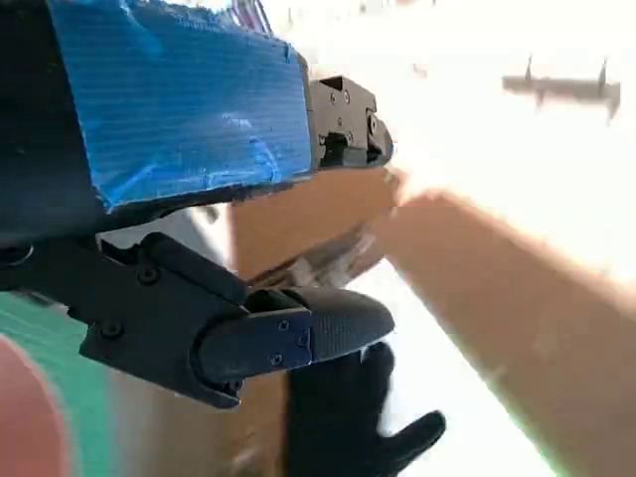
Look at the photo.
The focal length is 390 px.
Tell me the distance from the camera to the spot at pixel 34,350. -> About 421 millimeters.
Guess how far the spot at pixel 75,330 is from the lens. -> About 498 millimeters.
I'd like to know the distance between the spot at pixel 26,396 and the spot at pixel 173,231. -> About 712 millimeters.
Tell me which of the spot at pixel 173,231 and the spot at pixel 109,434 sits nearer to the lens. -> The spot at pixel 109,434.
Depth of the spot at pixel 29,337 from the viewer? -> About 423 millimeters.
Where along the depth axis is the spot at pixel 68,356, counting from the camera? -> About 464 millimeters.
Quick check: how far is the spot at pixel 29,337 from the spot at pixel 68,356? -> About 55 millimeters.
